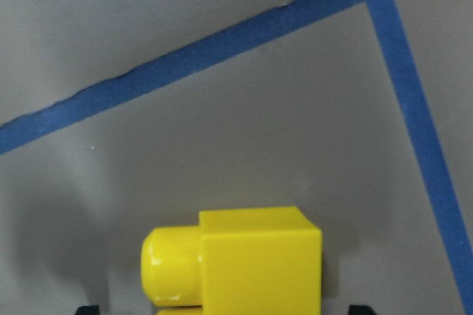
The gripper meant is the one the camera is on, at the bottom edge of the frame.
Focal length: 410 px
Query: where's the yellow block at x=246, y=266 from the tool tip, lateral vertical and depth
A rough figure will do. Reply in plain English.
Result: Getting the fingertips onto the yellow block at x=246, y=266 requires moving 0 in right, 1 in up and 1 in back.
